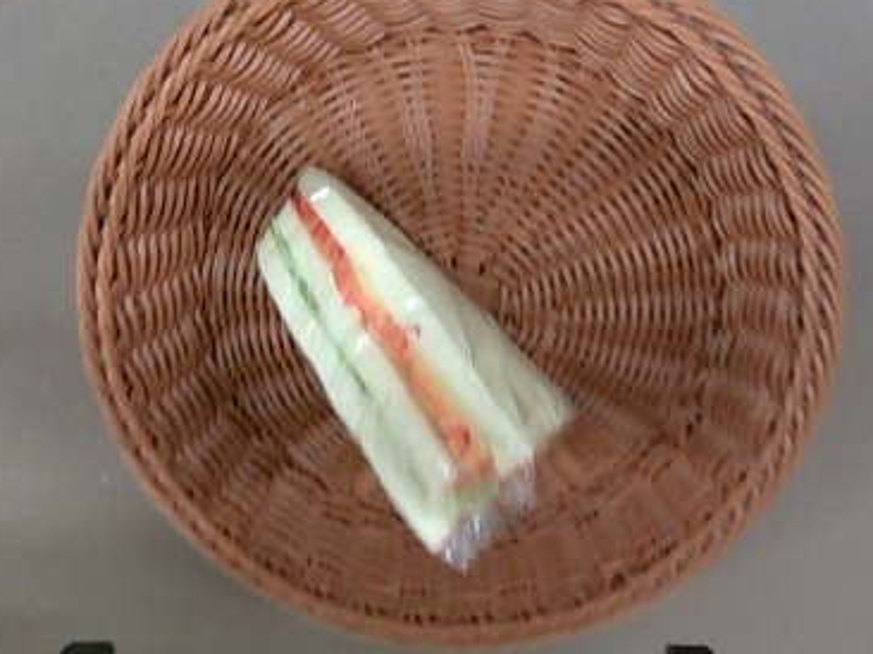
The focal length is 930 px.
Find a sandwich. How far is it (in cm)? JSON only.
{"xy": [409, 356], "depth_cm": 31.7}
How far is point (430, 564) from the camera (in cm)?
42.4
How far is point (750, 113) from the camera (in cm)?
31.9
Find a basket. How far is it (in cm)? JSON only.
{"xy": [697, 184], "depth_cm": 37.7}
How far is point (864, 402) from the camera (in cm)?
42.3
